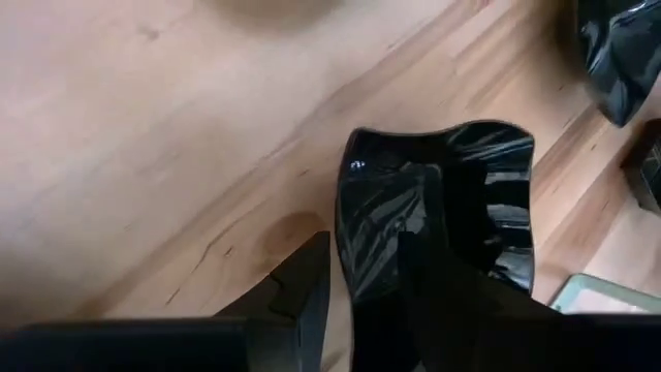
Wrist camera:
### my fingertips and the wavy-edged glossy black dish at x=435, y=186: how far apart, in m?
Roughly 0.032 m.

